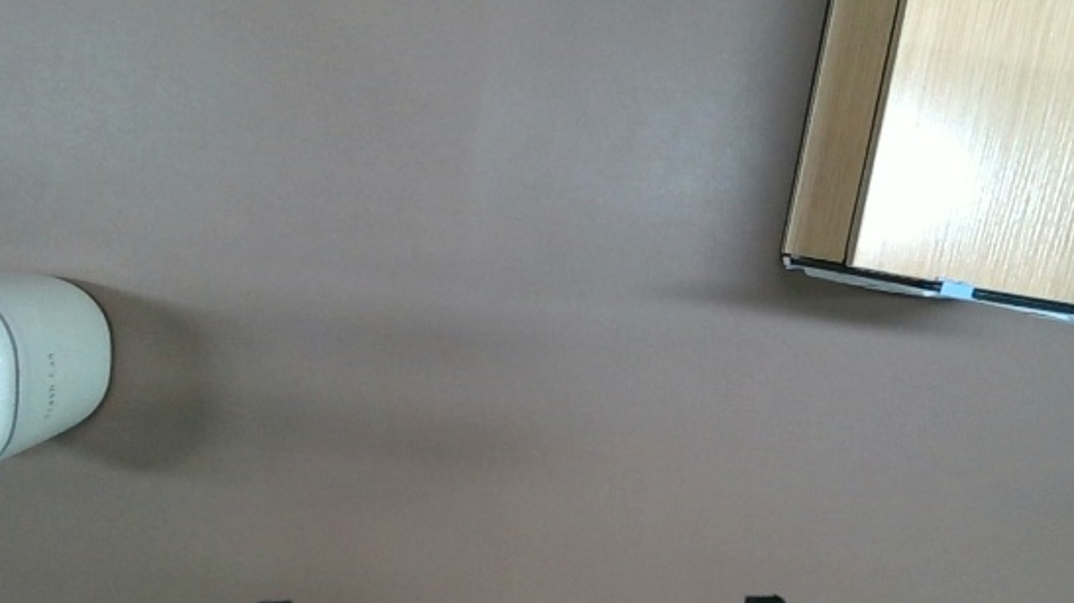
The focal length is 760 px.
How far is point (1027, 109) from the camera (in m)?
0.427
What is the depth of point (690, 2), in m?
0.572
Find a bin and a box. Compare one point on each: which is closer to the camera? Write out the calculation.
Bin: pixel (18, 374), depth ≈ 49.4 cm
Box: pixel (1010, 75), depth ≈ 42.5 cm
Depths: 42.5 < 49.4
Answer: box
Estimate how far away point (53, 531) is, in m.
0.632
